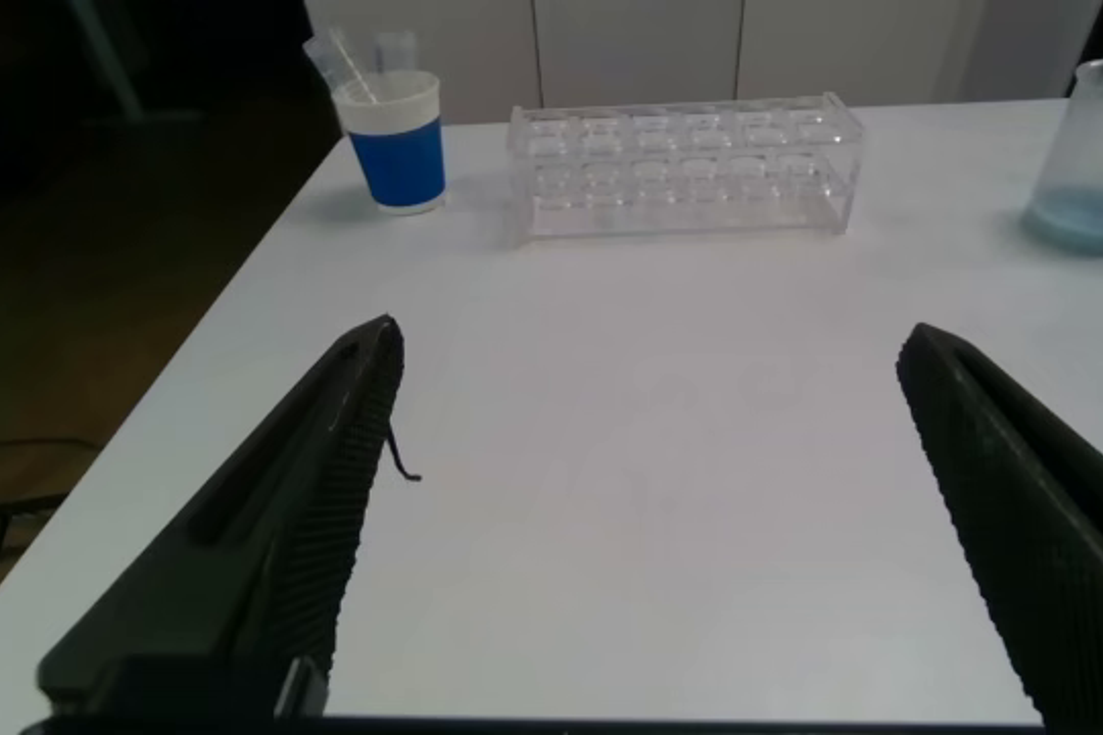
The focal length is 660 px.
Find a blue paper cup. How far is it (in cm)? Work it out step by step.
Location: (389, 111)
Opposite edges: (384, 71), (394, 212)
Apparent span = √((394 - 384)² + (212 - 71)²) = 141 px
True span ≈ 10.5 cm
Distance = focal length × true span / apparent span = 660 × 10.5 / 141 = 49.1 cm
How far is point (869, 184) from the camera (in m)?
0.527
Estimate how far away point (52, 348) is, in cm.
174.3
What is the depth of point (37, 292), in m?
1.952
